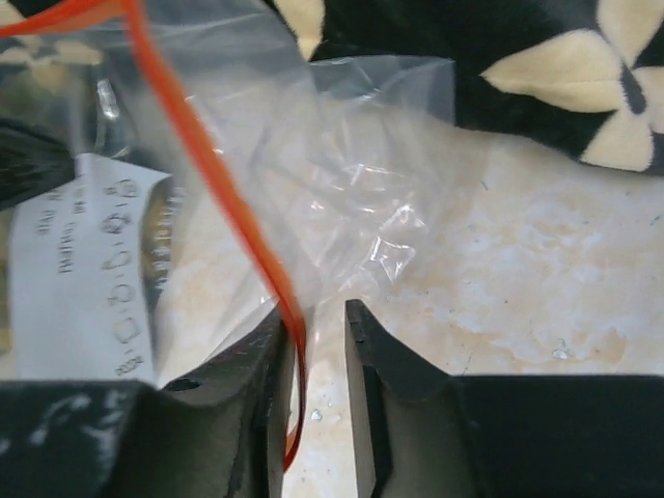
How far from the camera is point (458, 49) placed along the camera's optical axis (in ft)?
0.72

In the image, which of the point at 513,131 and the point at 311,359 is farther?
the point at 311,359

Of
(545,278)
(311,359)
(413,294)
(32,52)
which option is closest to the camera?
(545,278)

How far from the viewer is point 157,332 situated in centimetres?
38.4

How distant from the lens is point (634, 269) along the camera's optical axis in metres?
0.24

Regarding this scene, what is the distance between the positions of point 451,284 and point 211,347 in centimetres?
21.1

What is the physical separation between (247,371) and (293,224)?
0.874 feet

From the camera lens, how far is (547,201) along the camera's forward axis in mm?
264

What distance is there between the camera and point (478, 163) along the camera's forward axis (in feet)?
0.95

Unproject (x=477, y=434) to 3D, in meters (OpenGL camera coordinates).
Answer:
(0.013, -0.017, -0.037)

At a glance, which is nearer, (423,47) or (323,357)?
(423,47)

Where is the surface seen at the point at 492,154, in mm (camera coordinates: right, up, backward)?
(113, 70, -286)

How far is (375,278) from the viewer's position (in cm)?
30.4

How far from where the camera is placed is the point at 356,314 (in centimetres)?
13.5

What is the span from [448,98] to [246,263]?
0.691 feet

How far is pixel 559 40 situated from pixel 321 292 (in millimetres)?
218

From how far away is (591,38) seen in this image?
0.635 ft

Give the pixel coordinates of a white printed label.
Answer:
[94, 270]
